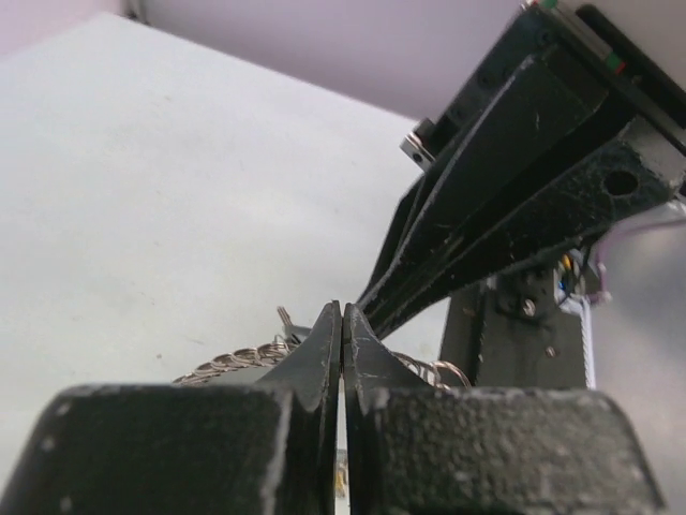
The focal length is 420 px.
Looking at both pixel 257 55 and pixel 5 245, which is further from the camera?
pixel 257 55

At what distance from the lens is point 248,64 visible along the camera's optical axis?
71.7 cm

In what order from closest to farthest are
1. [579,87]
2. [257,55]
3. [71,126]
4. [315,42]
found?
[579,87], [71,126], [315,42], [257,55]

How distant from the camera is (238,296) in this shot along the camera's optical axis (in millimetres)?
429

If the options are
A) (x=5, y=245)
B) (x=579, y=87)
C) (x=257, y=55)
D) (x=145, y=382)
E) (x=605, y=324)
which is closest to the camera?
(x=579, y=87)

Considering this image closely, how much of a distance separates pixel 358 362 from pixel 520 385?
39.1 centimetres

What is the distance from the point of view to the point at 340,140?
63.1cm

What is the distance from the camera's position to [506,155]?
12.6 centimetres

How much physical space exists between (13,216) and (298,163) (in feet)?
1.080

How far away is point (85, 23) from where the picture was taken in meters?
0.697

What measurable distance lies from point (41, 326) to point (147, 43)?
0.538m

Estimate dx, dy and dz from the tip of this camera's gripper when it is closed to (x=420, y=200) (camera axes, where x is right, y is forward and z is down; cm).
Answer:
(3.2, 2.3, -4.3)

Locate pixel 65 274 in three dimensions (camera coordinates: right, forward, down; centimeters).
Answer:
(-27.5, 40.6, 1.3)

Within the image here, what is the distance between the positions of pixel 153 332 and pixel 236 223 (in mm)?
158

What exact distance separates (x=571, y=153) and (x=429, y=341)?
1.137 feet

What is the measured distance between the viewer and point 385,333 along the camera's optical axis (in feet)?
0.528

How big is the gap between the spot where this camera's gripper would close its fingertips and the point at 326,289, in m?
0.308

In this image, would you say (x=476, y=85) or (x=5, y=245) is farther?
(x=5, y=245)

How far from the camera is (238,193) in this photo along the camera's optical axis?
520mm

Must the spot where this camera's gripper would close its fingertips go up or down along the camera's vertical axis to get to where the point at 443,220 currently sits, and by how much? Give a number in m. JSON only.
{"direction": "up", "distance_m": 0.031}

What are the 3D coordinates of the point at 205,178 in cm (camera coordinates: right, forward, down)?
(-17.8, 52.5, -10.3)

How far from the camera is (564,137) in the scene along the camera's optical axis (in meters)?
0.117

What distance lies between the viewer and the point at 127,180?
49.8 centimetres

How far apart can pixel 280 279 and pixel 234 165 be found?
19.2cm

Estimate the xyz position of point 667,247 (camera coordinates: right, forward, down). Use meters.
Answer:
(0.481, 0.622, -0.020)

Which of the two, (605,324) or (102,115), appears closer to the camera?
(605,324)

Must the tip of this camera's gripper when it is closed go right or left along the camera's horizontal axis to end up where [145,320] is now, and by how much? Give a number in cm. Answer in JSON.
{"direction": "left", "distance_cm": 18.8}
